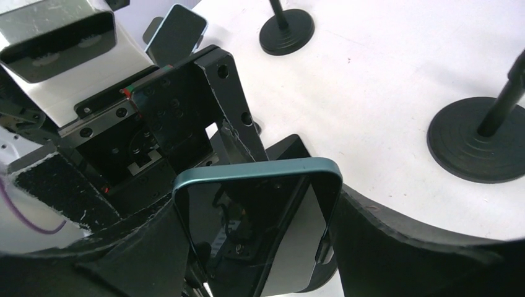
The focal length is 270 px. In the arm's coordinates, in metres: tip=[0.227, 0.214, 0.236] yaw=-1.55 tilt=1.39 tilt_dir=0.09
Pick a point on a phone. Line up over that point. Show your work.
Phone: pixel (254, 207)
Where the gripper would land: (327, 245)
Offset right in the picture ~ 0.009 m (as if seen from straight overhead; perspective puts the point's pixel left of the landing spot)
Offset up in the picture ~ -0.022 m (as if seen from straight overhead; perspective puts the point's pixel above the landing spot)
Picture right, in the arm's axes = (cos(yaw), sin(yaw)) = (cos(-1.55), sin(-1.55)) = (0.021, -1.000)
Picture up, in the arm's axes = (-sin(yaw), cos(yaw)) = (1.000, 0.021)
Move = offset right * picture right + offset up * picture up = 0.009 * (0.021, -1.000) + (-0.022) * (1.000, 0.021) = (-0.022, -0.009) m
Target = tip + move = (0.227, 0.214) + (-0.022, -0.009) = (0.205, 0.205) m
Distance to move = sqrt((-0.022)**2 + (-0.009)**2) = 0.024 m
Lined up before the move (within 0.02 m)? 0.024 >= 0.02, so no
